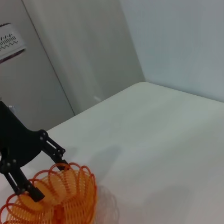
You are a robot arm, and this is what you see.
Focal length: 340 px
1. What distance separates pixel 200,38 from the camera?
625 millimeters
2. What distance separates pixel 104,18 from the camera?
1147 millimeters
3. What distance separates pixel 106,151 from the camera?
647 millimeters
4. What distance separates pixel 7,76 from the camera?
1682 millimeters
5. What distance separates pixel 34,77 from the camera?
1734 millimeters
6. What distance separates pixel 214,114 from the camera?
640 millimeters
